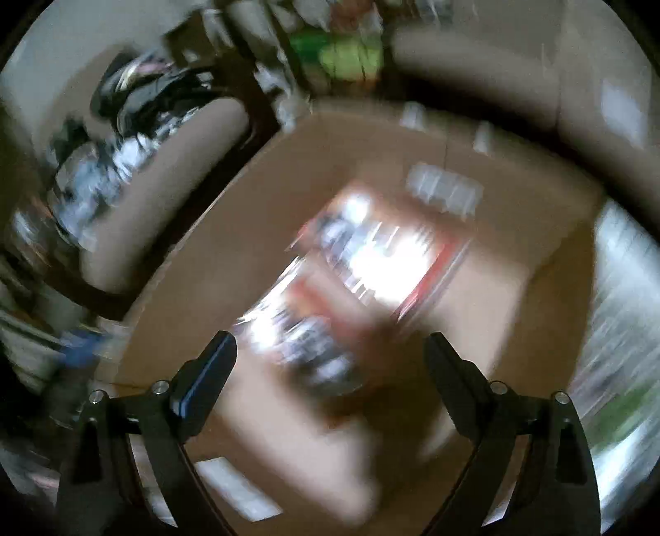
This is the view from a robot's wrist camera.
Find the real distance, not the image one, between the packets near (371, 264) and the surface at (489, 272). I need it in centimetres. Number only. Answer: 12.8
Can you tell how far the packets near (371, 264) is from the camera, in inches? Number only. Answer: 10.0
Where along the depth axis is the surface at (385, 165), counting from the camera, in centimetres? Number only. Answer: 24.0
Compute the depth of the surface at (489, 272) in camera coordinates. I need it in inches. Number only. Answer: 8.9
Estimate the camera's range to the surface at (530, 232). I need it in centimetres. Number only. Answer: 17.7
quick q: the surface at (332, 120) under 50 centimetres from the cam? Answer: Yes
